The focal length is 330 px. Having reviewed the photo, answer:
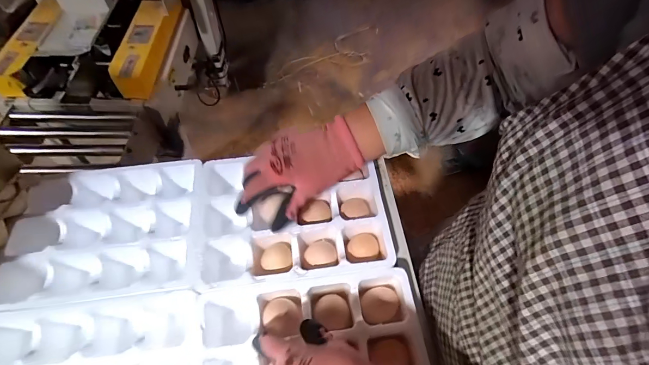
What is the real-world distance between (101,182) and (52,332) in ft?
0.646

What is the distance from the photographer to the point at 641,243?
0.495ft

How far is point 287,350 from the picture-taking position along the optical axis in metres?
0.273

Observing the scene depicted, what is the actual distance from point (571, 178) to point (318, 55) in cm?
215.0

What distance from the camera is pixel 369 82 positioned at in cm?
207.3

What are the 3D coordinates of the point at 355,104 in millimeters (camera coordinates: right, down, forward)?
(193, -481, 2020)

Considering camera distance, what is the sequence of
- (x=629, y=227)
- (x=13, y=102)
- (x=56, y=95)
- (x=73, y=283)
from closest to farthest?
(x=629, y=227) < (x=73, y=283) < (x=13, y=102) < (x=56, y=95)

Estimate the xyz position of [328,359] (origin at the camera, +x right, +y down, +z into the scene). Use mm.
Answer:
(3, 138, 256)

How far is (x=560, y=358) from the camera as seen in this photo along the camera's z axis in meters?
0.188

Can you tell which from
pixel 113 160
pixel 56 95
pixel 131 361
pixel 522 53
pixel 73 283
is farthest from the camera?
pixel 56 95

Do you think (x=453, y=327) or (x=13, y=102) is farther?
(x=13, y=102)

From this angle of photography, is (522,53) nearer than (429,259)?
Yes

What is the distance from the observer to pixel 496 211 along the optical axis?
23.4 cm

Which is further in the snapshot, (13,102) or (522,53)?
(13,102)

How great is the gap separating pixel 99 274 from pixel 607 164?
50.2 cm

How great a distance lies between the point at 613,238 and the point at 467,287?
0.520 ft

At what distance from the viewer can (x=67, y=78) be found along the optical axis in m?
0.997

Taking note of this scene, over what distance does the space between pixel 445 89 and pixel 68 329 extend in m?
0.515

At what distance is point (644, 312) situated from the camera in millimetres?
143

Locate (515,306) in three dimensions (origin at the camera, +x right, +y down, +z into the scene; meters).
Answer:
(0.133, 0.086, 0.229)

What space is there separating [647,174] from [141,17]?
1.313 metres

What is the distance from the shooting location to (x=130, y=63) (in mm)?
843

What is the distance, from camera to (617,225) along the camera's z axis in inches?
6.24
